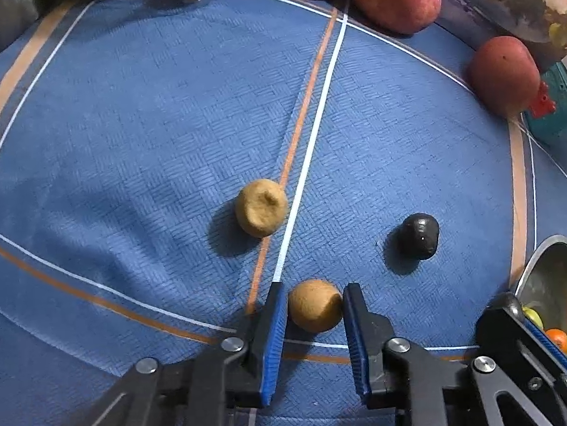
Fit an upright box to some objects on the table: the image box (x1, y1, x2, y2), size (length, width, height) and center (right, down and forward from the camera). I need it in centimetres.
- black olive: [399, 213, 439, 260], [2.5, 2.1, 1.9], [7.5, 1.4, 15.1] cm

